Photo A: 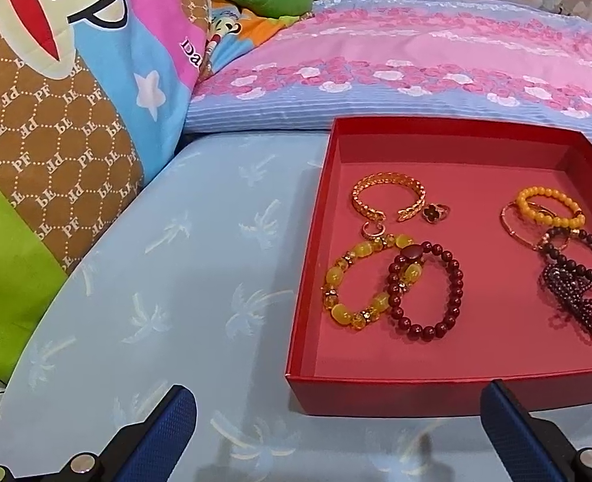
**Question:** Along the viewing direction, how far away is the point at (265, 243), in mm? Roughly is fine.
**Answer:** 279 millimeters

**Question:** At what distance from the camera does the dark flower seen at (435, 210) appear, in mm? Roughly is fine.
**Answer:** 264 millimeters

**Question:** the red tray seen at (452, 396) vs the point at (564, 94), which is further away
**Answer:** the point at (564, 94)

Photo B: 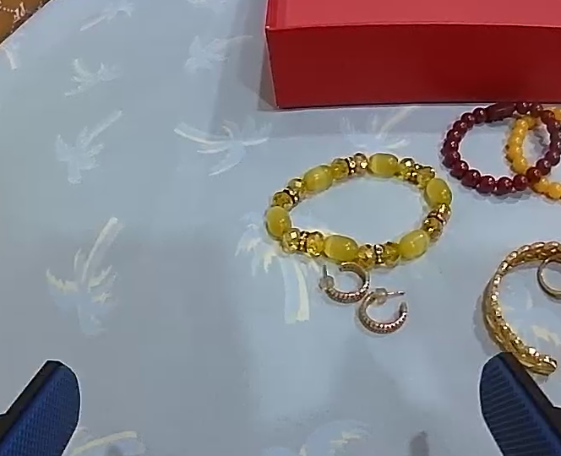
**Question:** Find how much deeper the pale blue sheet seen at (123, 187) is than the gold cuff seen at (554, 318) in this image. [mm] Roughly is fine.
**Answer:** 67 millimeters

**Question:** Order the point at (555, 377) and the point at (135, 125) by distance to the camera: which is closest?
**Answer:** the point at (555, 377)

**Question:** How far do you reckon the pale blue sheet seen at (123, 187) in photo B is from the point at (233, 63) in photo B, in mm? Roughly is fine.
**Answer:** 111 millimeters

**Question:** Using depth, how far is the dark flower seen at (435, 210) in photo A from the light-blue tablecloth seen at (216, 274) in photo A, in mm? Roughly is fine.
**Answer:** 172 millimeters

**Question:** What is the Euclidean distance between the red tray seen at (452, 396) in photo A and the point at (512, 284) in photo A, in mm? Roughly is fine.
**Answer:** 111 millimeters

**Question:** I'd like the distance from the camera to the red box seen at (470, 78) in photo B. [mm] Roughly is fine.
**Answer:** 245 millimeters

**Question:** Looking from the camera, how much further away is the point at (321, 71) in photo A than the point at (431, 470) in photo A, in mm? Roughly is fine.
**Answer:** 305 millimeters

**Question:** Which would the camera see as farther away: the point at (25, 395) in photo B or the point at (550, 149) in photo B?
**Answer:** the point at (550, 149) in photo B

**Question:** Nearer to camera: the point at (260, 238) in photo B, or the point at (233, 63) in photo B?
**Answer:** the point at (260, 238) in photo B

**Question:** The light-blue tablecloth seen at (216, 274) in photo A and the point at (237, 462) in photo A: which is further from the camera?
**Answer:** the light-blue tablecloth seen at (216, 274) in photo A

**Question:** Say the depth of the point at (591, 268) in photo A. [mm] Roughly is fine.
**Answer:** 202 millimeters

